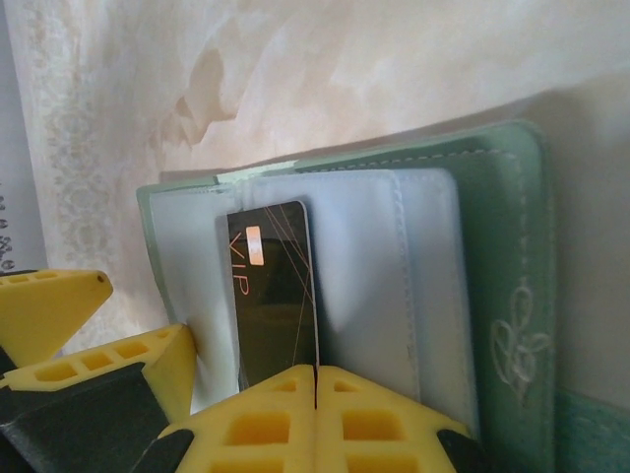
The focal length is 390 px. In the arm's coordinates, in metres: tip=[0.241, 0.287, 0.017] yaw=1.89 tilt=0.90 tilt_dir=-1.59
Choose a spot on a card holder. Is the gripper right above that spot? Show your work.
Card holder: pixel (502, 227)
Where the gripper would land: (342, 375)
Error right in the picture ≈ 0.037 m
Error up in the picture ≈ 0.042 m
Picture right, in the arm's axes = (cos(yaw), sin(yaw)) = (cos(1.89), sin(1.89)) = (-0.314, 0.949)
Picture up, in the arm's axes = (-sin(yaw), cos(yaw)) = (-0.949, -0.314)
Move = error right × picture right + error up × picture up = 0.037 × (-0.314, 0.949) + 0.042 × (-0.949, -0.314) = (-0.051, 0.022) m
New position = tip + move = (0.241, 0.287) + (-0.051, 0.022) = (0.190, 0.309) m
Distance to move = √((-0.051)² + 0.022²) = 0.056 m
Lined up (within 0.02 m)? 0.056 ≥ 0.02, so no
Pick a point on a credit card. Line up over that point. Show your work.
Credit card: pixel (274, 297)
Where the gripper would land: (342, 375)
Error right in the picture ≈ -0.022 m
Error up in the picture ≈ 0.017 m
Picture right, in the arm's axes = (cos(yaw), sin(yaw)) = (cos(1.89), sin(1.89)) = (-0.314, 0.949)
Picture up, in the arm's axes = (-sin(yaw), cos(yaw)) = (-0.949, -0.314)
Move = error right × picture right + error up × picture up = -0.022 × (-0.314, 0.949) + 0.017 × (-0.949, -0.314) = (-0.009, -0.026) m
New position = tip + move = (0.241, 0.287) + (-0.009, -0.026) = (0.232, 0.261) m
Distance to move = √((-0.009)² + (-0.026)²) = 0.028 m
Lined up before the move (within 0.02 m)? 0.028 ≥ 0.02, so no
